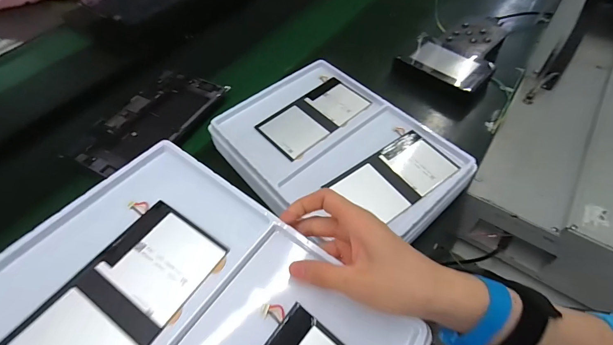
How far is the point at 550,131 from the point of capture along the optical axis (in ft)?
1.907

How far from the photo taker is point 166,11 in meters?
0.786

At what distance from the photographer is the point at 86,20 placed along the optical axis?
32.15 inches

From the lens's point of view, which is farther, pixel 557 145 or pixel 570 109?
pixel 570 109

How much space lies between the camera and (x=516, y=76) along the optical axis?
2.218 ft

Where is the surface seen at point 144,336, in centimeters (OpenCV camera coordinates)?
(-12.5, 12.7, 25.1)

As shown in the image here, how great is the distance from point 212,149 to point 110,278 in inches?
11.39

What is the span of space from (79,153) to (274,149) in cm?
33.4

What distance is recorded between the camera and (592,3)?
2.841ft

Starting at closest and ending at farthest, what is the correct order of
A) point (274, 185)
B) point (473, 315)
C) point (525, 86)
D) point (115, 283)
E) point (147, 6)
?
point (473, 315) → point (115, 283) → point (274, 185) → point (525, 86) → point (147, 6)

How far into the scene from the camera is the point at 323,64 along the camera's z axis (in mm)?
582

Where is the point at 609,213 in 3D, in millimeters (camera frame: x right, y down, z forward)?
(444, 60, 474)

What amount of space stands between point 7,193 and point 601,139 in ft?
3.499

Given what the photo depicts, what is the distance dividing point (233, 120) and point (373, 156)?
22.2 centimetres

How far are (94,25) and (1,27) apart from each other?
0.380 metres

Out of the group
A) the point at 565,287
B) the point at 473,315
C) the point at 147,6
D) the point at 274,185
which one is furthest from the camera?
the point at 147,6

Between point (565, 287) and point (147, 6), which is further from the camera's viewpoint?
point (147, 6)

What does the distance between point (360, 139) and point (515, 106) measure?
391mm

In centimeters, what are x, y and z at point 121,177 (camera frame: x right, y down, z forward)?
(-18.5, 0.4, 32.4)

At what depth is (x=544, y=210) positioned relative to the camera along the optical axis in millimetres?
505

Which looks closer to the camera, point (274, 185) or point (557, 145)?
point (274, 185)

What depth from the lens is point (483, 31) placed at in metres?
0.664

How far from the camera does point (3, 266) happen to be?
0.864 ft
